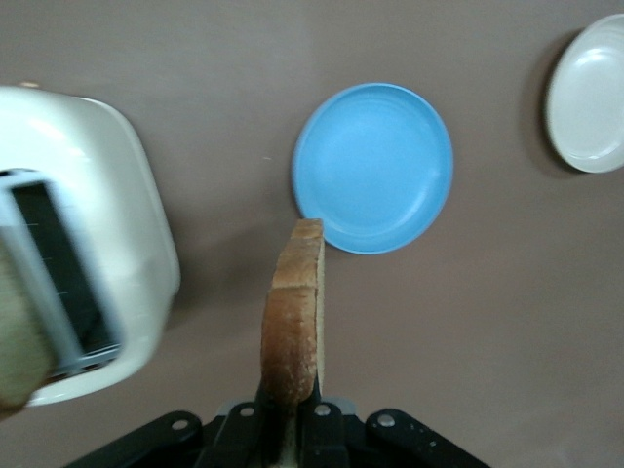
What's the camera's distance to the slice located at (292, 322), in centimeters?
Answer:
13 cm.
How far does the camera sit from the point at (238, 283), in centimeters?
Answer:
46 cm.
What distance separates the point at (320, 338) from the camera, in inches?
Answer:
7 in.
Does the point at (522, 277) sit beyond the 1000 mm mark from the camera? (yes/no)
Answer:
No.
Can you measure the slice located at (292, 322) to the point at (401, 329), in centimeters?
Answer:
44 cm.
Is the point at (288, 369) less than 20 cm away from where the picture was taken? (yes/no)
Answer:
Yes.
